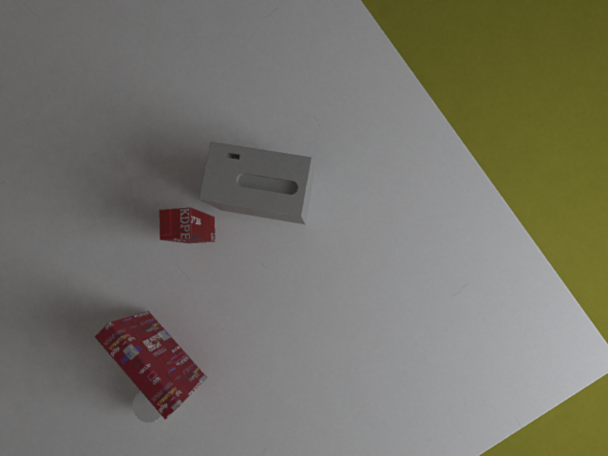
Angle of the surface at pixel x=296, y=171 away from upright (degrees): 90
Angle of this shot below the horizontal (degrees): 84
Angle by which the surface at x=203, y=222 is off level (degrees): 90
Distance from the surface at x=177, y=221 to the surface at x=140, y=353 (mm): 121
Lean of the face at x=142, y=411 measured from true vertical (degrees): 90
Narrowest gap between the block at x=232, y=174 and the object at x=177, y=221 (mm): 10
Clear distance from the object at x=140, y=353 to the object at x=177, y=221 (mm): 84
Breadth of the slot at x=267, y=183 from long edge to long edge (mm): 13
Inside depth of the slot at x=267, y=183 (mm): 5
